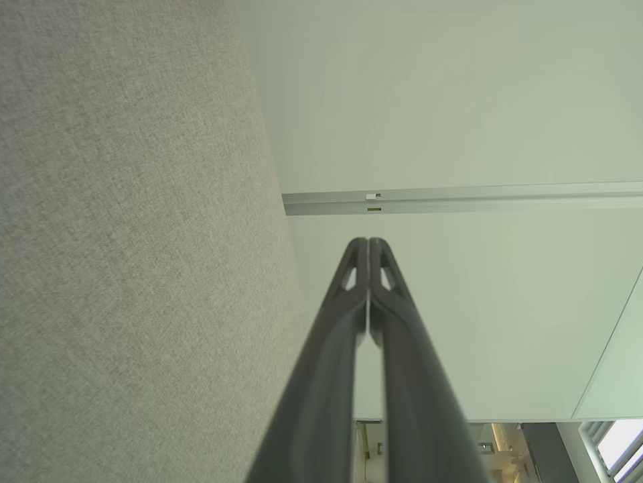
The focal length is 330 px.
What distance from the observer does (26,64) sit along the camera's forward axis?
5.64 inches

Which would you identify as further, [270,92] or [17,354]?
[270,92]

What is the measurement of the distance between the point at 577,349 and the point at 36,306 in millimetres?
1312

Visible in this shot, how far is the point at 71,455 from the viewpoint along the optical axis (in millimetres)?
170

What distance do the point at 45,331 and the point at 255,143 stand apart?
265mm

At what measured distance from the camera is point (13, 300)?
0.144m

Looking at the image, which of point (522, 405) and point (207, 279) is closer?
point (207, 279)

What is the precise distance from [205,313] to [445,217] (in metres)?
0.676

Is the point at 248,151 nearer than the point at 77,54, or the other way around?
the point at 77,54

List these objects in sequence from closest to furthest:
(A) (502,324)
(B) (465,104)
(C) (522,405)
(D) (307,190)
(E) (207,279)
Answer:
1. (E) (207,279)
2. (B) (465,104)
3. (D) (307,190)
4. (A) (502,324)
5. (C) (522,405)

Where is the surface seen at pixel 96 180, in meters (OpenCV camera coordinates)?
(-0.115, -0.032, 0.178)

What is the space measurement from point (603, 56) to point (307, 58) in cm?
57.4

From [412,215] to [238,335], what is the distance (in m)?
0.597

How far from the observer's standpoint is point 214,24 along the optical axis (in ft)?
0.937

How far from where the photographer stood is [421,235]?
0.838 metres

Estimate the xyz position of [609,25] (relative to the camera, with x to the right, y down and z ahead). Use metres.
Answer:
(0.527, -0.398, 0.507)

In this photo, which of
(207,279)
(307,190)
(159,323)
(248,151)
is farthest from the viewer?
(307,190)

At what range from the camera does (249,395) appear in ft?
1.136

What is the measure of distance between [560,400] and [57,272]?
1.480 m

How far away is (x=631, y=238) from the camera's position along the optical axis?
0.741 m

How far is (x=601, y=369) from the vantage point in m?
1.017

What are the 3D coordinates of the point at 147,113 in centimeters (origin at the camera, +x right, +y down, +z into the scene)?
(-10.7, -8.0, 21.0)

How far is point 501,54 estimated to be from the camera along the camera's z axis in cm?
56.8
